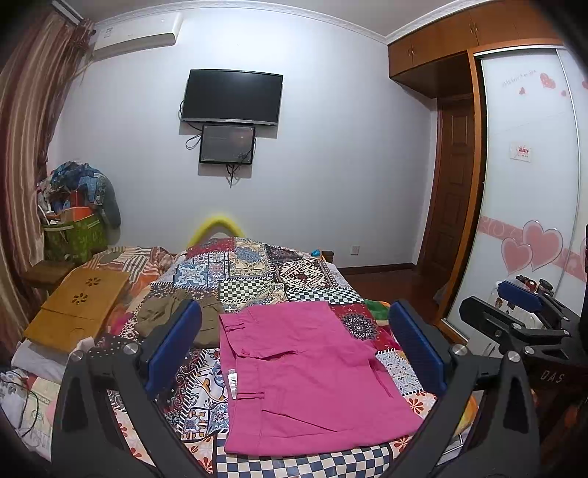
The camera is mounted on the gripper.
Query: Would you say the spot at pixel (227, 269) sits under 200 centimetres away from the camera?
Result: Yes.
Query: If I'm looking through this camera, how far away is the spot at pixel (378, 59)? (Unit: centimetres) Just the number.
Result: 159.7
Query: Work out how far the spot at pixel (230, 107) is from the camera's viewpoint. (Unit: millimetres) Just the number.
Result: 1404
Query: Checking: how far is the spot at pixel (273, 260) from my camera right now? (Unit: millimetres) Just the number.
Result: 934
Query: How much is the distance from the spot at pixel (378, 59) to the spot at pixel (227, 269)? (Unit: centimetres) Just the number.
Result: 230.0
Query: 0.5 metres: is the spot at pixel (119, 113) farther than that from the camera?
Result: Yes.
